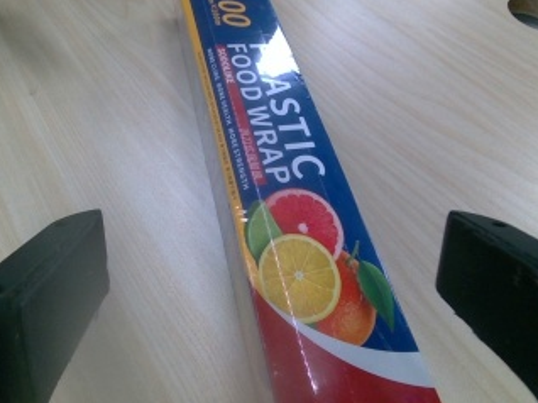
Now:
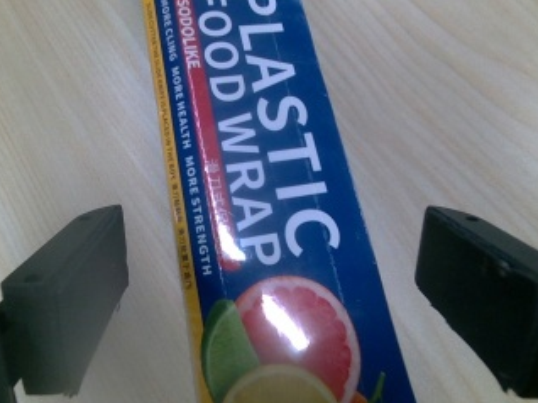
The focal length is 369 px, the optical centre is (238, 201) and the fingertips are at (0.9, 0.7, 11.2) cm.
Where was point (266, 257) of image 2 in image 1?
[280, 179]
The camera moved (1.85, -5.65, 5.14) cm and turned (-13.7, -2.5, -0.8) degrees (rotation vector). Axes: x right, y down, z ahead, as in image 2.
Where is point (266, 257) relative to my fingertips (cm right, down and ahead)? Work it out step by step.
In image 1: (280, 179)
Lens distortion: small
Corrected for the turn = (280, 179) rotated by (13.7, 2.5, 0.8) degrees = (300, 88)
Disparity in y = 88 - 257 = -169 px
Pixels from centre = 88 - 201 = -113 px
Depth = (focal length * move down - pixels from centre * move ahead) / disparity = (369 * (-5.65) - (-113) * 5.14) / (-169) = (-2084.85 - (-580.82)) / (-169) = -1504.03 / (-169) = 8.9 cm
Right of the camera = (x - centre x) * depth / focal length = (266 - 238) * 8.9 / 369 = 0.7 cm
Down from the camera = (y - centre y) * depth / focal length = (257 - 201) * 8.9 / 369 = 1.4 cm
From the fingertips = (right, down, depth) - fingertips = (0.7, 1.4, 8.9) - (0.9, 0.7, 11.2) = (-0.2, 0.7, -2.3) cm
Would the fingertips close on that exact spot? yes
